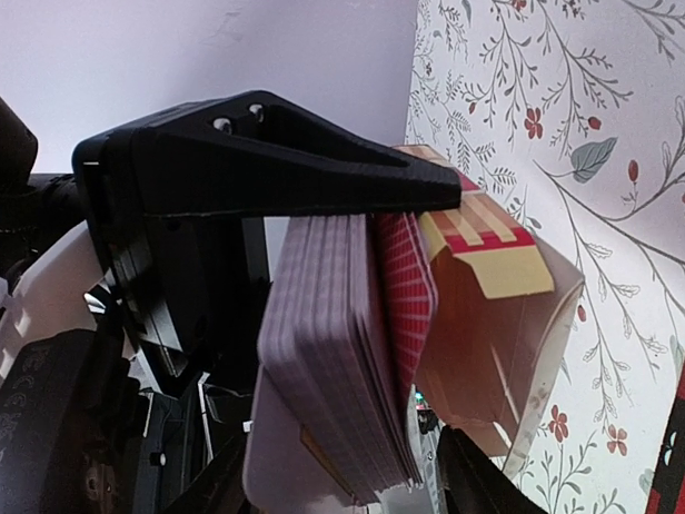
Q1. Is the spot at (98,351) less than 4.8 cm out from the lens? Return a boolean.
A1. False

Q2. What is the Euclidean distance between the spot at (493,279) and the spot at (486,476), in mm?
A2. Looks like 42 mm.

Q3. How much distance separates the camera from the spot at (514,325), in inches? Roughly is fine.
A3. Its depth is about 3 in.

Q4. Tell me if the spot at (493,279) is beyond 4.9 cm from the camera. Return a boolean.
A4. True

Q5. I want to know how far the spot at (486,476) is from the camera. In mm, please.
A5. Somewhere near 66 mm.

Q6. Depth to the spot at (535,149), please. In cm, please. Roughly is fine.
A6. Estimated at 18 cm.

